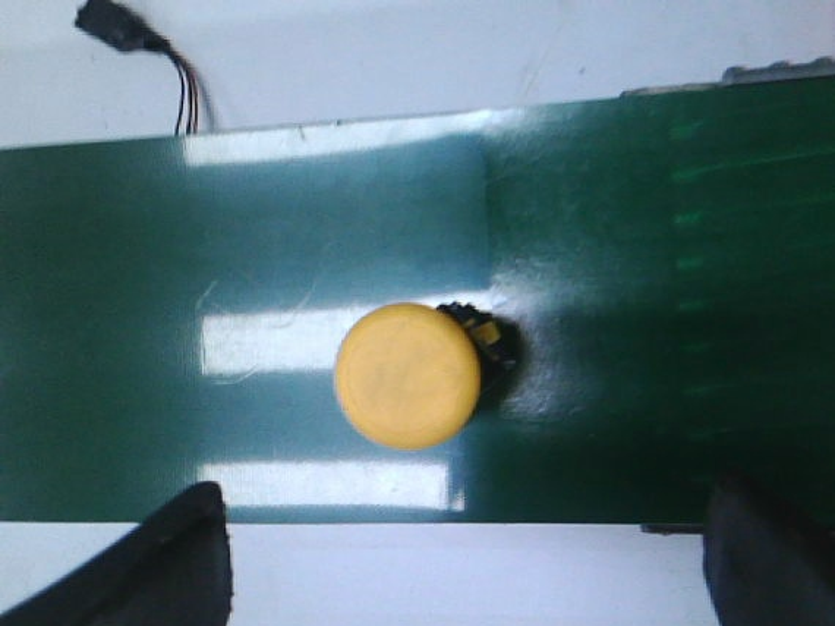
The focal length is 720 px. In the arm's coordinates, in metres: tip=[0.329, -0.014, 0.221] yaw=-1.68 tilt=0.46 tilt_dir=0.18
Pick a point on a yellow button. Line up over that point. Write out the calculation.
Yellow button: at (407, 373)
Spot straight below the gripper: (534, 456)
Gap right in the image ≈ -0.026 m
Gap up in the image ≈ 0.028 m
Image right, in the arm's axes = (cos(yaw), sin(yaw)) = (cos(-1.68), sin(-1.68)) = (-0.109, -0.994)
Image up, in the arm's axes = (-sin(yaw), cos(yaw)) = (0.994, -0.109)
Move = gap right × image right + gap up × image up = -0.026 × (-0.109, -0.994) + 0.028 × (0.994, -0.109) = (0.031, 0.023) m
Target = tip + move = (0.329, -0.014) + (0.031, 0.023) = (0.360, 0.009) m
Distance to move = √(0.031² + 0.023²) = 0.039 m
Lined up before the move (within 0.02 m)? 0.039 ≥ 0.02, so no
